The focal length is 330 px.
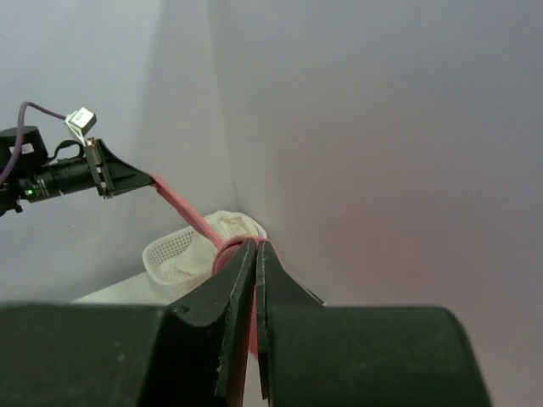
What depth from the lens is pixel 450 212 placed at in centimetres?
46.4

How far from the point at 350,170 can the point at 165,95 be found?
22.52 inches

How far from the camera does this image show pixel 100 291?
38.93 inches

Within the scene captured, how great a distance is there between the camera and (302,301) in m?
0.081

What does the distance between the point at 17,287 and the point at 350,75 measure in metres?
1.013

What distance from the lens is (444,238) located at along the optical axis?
19.27 inches

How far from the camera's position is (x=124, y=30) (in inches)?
31.17

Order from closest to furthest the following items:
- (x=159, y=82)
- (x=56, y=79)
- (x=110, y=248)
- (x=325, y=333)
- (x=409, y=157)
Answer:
(x=325, y=333) < (x=409, y=157) < (x=56, y=79) < (x=159, y=82) < (x=110, y=248)

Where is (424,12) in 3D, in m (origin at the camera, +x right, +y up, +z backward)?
(0.186, 0.239, -0.399)

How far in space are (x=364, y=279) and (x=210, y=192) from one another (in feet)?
1.975

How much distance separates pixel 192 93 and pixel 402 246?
2.291 ft

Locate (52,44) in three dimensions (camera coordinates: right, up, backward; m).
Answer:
(-0.491, 0.367, -0.735)

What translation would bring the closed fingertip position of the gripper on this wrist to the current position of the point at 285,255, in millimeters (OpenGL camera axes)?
(48, -125, -854)

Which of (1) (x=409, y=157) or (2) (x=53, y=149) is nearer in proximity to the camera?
(1) (x=409, y=157)

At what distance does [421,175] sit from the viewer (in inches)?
19.10

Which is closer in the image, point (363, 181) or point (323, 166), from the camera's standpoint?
point (363, 181)

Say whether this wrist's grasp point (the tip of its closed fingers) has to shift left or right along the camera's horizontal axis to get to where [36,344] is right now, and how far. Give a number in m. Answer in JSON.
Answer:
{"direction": "left", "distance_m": 0.017}

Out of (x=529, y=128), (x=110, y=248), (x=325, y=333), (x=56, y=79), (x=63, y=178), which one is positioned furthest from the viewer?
(x=110, y=248)

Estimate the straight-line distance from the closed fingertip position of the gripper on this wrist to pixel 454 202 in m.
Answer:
0.399

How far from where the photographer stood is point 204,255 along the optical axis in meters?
1.034

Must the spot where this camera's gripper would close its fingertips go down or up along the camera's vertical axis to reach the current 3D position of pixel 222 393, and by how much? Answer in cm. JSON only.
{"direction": "down", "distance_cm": 1.9}

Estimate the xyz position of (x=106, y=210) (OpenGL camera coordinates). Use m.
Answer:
(-0.475, -0.006, -0.951)

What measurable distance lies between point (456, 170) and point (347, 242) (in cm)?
30.9

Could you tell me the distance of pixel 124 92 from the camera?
2.783 feet

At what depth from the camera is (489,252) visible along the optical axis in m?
0.434

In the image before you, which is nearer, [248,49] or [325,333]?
[325,333]

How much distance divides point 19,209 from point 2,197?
0.033m
